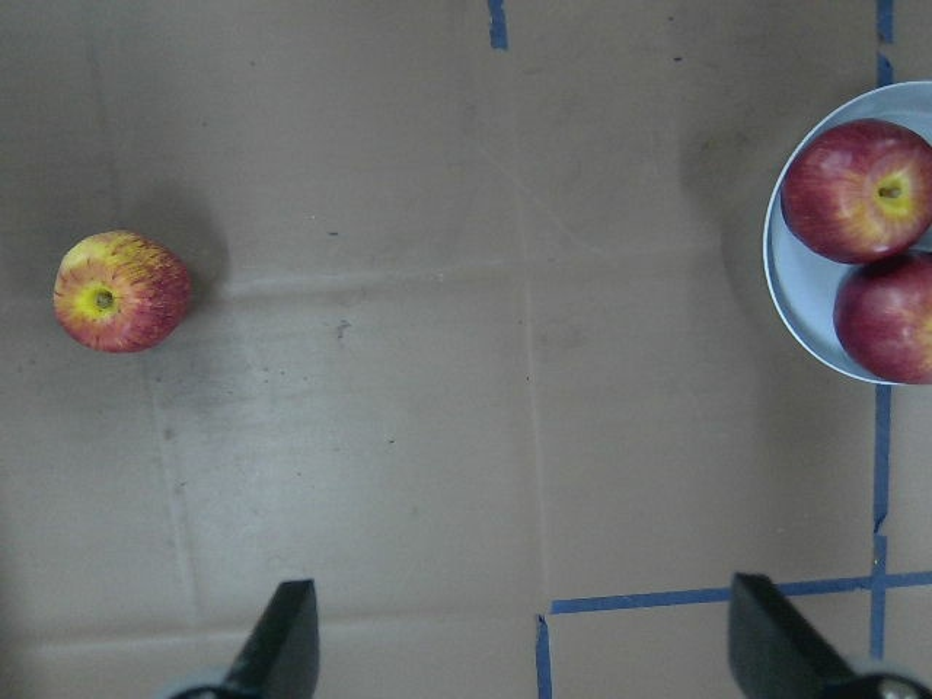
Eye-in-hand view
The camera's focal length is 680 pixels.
Quick check: fingertips to the dark red apple at 884,297, along the approach axis, how far, in inches? Round it. Write numbers in words. nine inches
What's the planar correction from the current tool axis to the dark red apple at 884,297, in inches? Round it. Write numbers in words. nine inches right, three inches up
